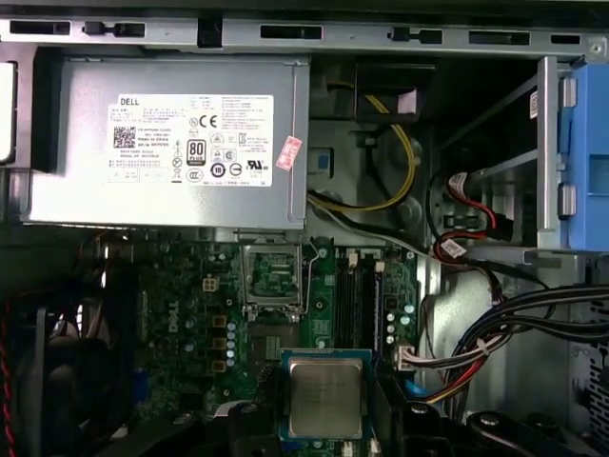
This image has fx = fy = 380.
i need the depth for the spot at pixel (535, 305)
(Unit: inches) 9.4 in.
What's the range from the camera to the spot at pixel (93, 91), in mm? 175 mm.
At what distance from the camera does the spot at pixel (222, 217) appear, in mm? 174 mm.
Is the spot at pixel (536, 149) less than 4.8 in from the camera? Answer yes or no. No.
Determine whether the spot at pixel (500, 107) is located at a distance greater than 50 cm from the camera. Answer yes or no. No.
